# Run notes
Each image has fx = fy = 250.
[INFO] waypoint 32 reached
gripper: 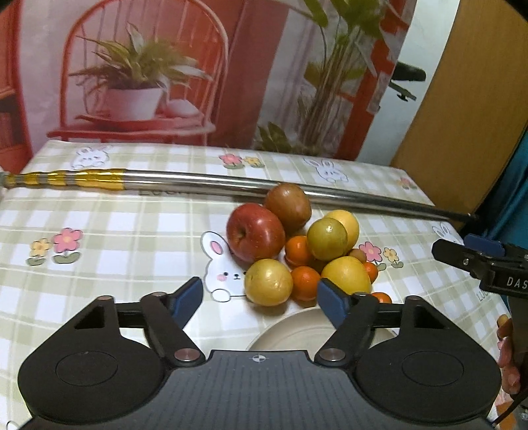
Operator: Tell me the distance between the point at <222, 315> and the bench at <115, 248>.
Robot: Roughly 14.1 cm in a straight line.
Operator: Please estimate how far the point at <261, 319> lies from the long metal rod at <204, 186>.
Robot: Looks like 19.1 cm.
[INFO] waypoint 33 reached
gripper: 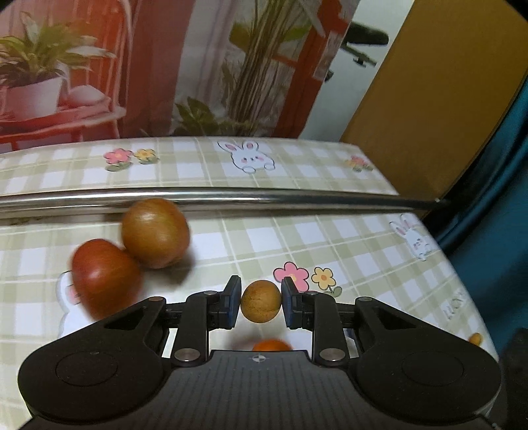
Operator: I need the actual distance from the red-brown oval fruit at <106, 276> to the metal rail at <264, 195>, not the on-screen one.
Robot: They're about 19.7 cm apart.
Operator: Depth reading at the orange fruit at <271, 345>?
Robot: I'd estimate 17.6 cm.
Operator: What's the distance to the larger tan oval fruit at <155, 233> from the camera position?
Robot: Its depth is about 18.2 cm.
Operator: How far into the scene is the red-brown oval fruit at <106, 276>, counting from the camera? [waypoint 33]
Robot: Roughly 14.5 cm from the viewpoint.
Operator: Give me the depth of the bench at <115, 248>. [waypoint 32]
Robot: I'd say 24.4 cm.
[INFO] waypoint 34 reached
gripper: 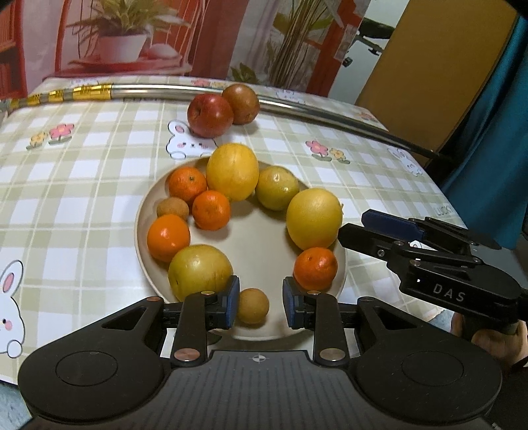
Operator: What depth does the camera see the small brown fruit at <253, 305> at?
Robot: Approximately 15.6 cm.
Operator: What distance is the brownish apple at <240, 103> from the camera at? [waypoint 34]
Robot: It's about 32.7 cm away.
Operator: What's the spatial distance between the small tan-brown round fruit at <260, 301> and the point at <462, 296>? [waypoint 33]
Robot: Close to 42.8 cm.
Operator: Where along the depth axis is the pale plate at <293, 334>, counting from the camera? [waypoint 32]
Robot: Depth: 21.9 cm.
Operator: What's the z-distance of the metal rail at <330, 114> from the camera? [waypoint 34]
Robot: 45.3 cm or so.
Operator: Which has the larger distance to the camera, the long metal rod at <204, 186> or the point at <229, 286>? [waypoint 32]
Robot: The long metal rod at <204, 186>, by depth.
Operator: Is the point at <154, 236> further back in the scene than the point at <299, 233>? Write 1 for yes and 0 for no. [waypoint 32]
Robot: 0
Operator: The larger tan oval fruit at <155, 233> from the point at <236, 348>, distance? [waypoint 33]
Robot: Straight line: 11.8 cm.
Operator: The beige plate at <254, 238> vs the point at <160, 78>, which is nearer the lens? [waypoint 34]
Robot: That's the beige plate at <254, 238>.
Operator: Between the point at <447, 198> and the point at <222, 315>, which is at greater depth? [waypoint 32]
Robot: That would be the point at <447, 198>.
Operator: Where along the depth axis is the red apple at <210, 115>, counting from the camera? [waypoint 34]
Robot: It's 28.7 cm away.
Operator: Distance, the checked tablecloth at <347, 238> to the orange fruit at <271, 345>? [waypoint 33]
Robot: I'd say 20.1 cm.
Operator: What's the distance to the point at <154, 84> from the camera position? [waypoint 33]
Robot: That's 43.5 cm.
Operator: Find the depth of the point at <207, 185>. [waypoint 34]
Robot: About 23.3 cm.
